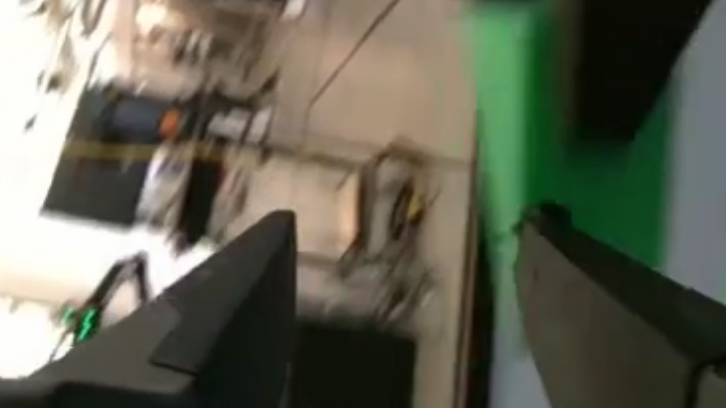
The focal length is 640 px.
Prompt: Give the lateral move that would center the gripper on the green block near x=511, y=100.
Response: About 15 millimeters right.

